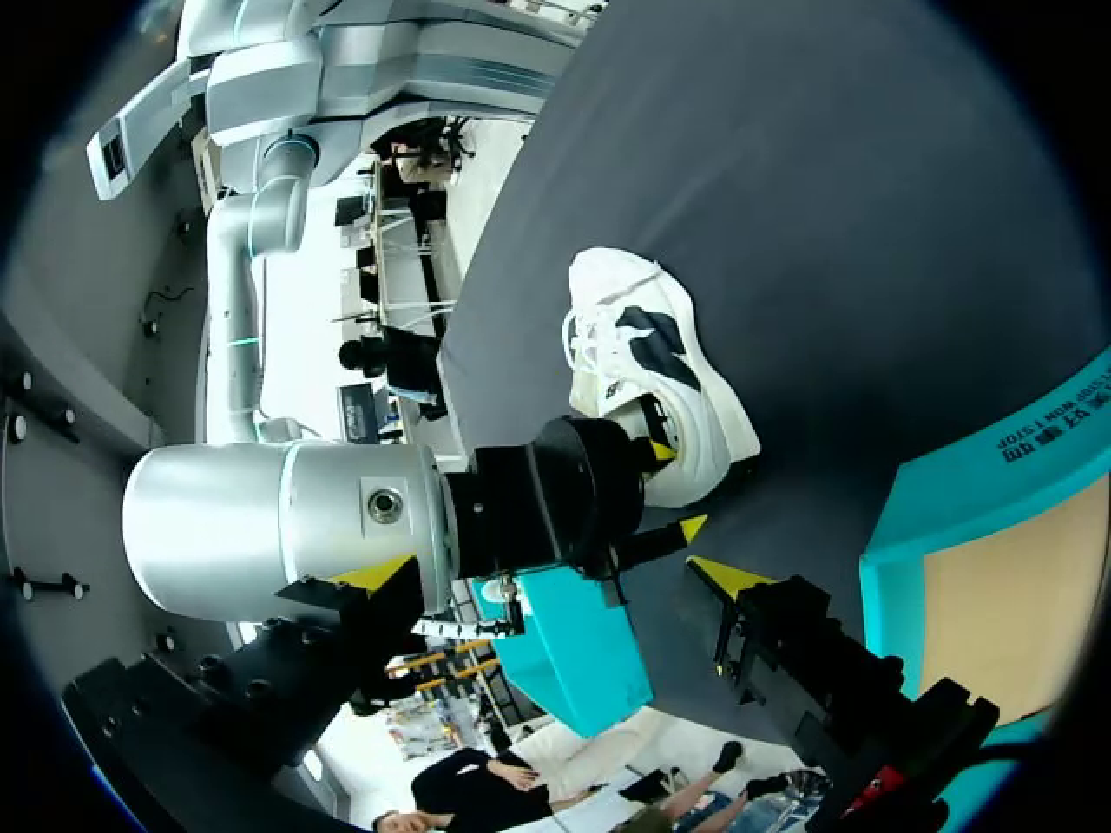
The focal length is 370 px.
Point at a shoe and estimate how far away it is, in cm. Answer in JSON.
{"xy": [631, 339], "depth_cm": 30.4}
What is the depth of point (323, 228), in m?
3.46
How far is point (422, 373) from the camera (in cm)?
234.4
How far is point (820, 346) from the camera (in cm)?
22.1
